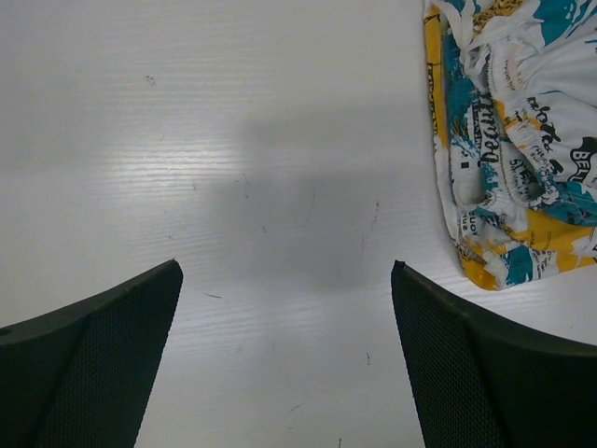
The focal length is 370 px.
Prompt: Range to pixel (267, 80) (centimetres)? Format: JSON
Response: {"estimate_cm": 27.2}

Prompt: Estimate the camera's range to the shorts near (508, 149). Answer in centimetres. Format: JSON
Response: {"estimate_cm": 28.6}

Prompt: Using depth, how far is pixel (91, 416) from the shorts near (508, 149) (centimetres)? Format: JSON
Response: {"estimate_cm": 31.2}

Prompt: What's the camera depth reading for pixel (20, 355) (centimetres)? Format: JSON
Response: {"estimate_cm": 6.4}

